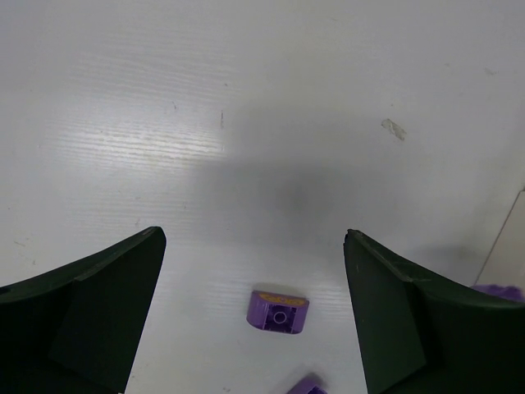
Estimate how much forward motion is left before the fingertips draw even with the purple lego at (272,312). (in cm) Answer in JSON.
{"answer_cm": 3.9}
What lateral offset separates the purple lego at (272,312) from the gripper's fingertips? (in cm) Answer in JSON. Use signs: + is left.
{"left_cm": -1.6}
